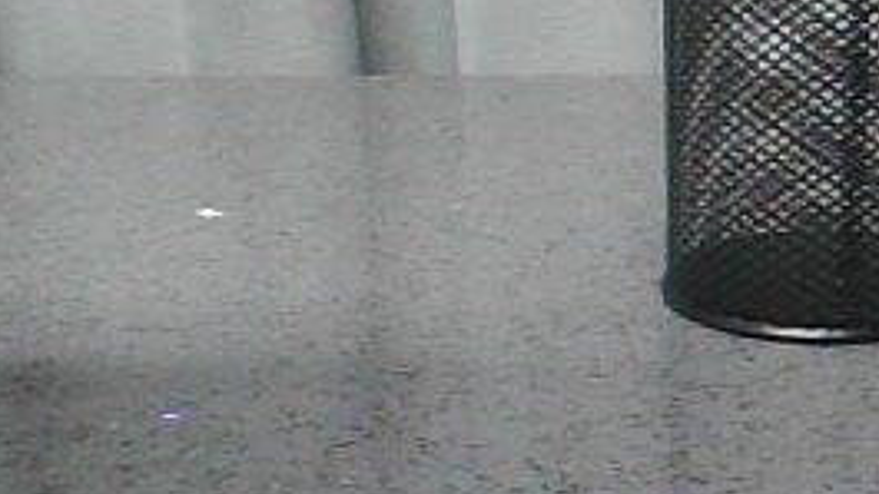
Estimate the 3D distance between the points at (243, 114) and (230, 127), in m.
0.008
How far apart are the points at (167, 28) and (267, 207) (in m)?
0.094
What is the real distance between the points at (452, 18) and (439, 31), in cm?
1.0
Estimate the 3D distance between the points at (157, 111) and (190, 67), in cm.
4.3
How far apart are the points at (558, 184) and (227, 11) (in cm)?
15.0
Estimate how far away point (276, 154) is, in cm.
68.1
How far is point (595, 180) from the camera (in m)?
0.691
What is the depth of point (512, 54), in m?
0.669
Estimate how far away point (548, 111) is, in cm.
67.9
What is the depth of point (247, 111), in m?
0.677
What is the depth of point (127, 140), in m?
0.720
